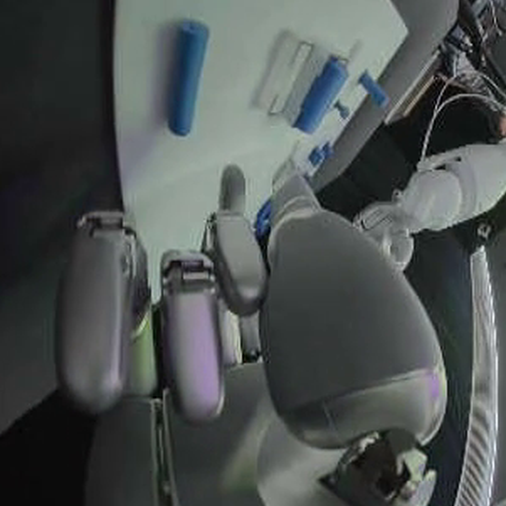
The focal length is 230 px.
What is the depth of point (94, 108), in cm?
8.2
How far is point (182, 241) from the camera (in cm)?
24.1
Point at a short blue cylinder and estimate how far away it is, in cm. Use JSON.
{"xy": [192, 36], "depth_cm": 8.1}
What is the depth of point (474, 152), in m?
0.33
